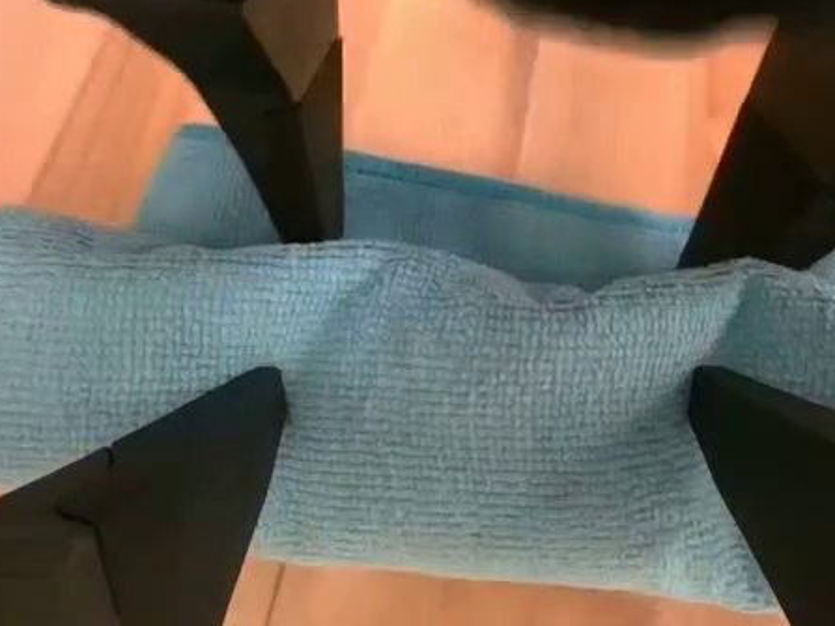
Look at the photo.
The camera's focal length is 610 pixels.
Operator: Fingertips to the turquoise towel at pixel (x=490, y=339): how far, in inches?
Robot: roughly 0.6 in
